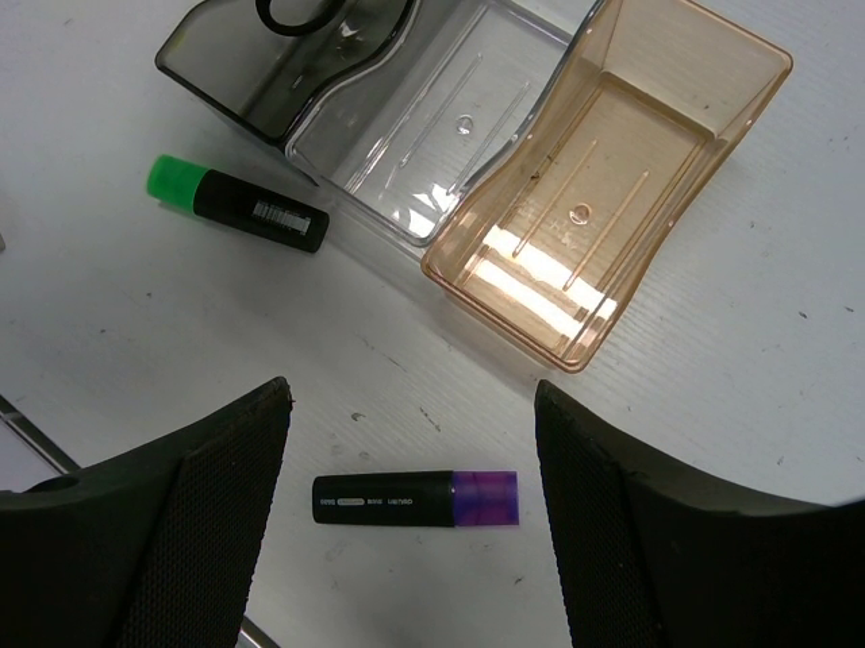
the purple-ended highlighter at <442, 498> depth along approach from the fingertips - 0.7 inches
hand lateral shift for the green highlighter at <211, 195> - left: 4.6 inches
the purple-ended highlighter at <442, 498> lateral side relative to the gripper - right
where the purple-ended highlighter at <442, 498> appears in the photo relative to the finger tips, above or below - below
